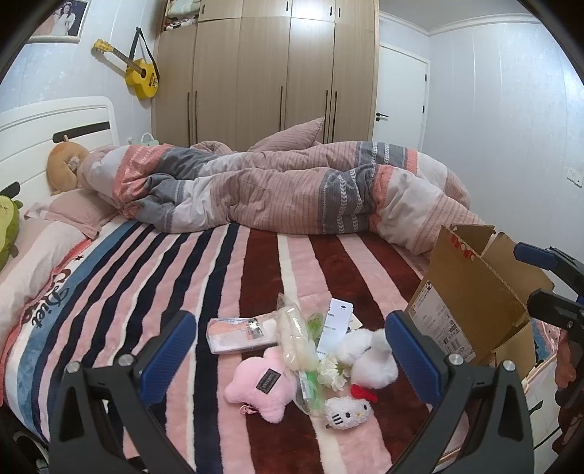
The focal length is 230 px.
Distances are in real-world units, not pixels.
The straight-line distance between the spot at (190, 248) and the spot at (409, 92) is 308 centimetres.
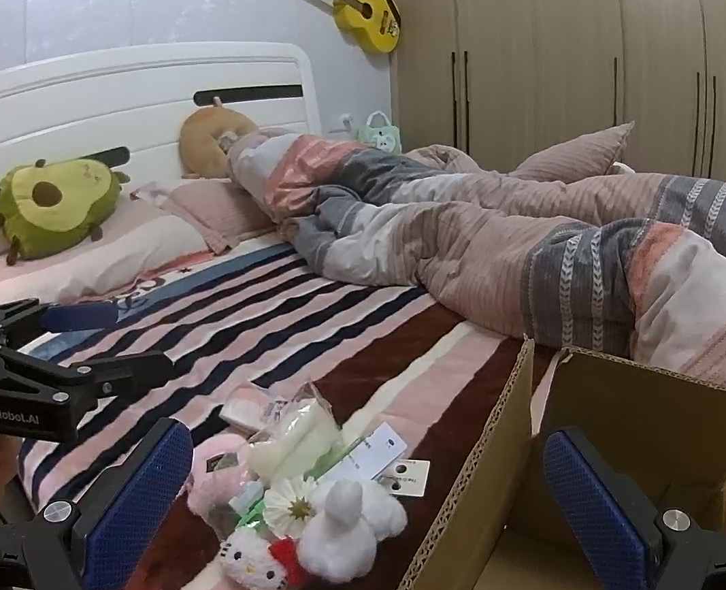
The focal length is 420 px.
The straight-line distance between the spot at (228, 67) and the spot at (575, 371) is 155 centimetres.
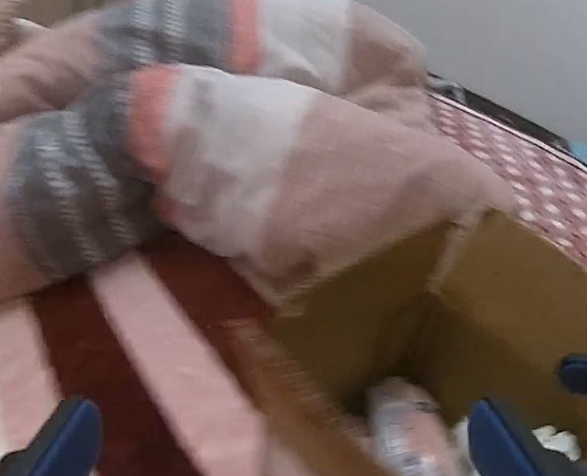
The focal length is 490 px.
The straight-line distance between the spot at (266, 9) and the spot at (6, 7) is 42 centimetres.
